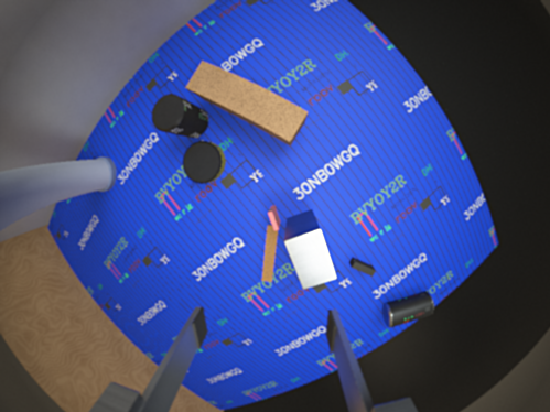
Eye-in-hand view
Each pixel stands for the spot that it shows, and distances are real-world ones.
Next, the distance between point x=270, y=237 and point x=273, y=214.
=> 8.0 cm
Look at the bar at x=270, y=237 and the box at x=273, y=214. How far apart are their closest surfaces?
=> 0.8 cm
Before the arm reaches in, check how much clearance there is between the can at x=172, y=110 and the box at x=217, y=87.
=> 1.8 cm
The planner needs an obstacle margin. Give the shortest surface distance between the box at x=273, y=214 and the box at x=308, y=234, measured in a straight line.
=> 1.4 cm
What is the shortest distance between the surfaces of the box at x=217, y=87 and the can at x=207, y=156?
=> 6.9 cm
